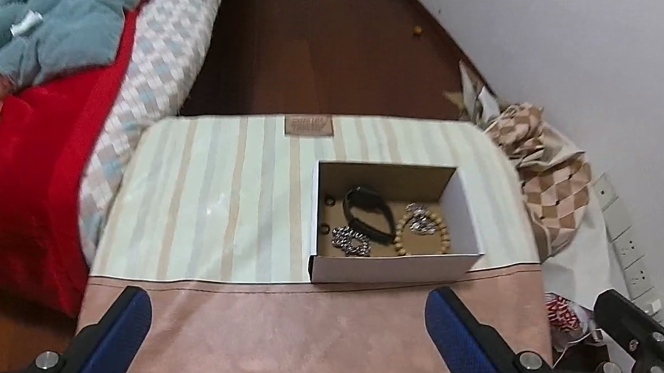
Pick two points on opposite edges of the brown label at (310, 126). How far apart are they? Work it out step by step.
Actual size ≈ 7.5 cm
Endpoints: (285, 126), (333, 126)
Apparent size = 333 − 285 = 48 px
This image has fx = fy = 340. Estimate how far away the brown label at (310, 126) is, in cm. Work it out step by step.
Distance = focal length × actual size / apparent size = 340 × 7.5 / 48 = 53.1 cm
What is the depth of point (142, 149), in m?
0.50
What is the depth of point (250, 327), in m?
0.34
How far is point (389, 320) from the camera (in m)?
0.34
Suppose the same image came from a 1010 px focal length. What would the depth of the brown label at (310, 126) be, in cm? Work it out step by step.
Distance = focal length × actual size / apparent size = 1010 × 7.5 / 48 = 157.8 cm
